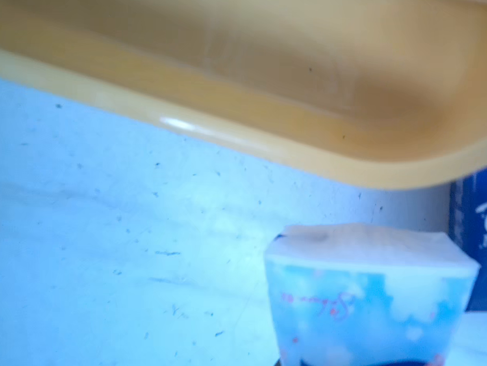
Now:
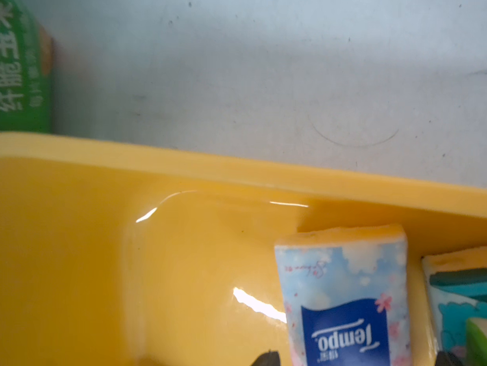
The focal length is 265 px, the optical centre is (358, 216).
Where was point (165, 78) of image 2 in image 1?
out of view
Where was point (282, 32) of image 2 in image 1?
out of view
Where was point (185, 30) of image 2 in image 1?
out of view
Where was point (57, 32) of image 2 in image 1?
out of view
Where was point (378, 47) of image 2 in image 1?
out of view
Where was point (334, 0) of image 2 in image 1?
out of view
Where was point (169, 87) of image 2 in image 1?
out of view
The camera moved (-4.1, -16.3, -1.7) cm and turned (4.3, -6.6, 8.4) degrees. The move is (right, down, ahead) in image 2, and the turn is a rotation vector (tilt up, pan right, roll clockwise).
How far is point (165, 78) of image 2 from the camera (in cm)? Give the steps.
Same point in image 1: out of view, so can't triangulate
Depth ≈ 12.0 cm
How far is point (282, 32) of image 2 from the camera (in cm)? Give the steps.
Same point in image 1: out of view, so can't triangulate
Depth ≈ 11.3 cm
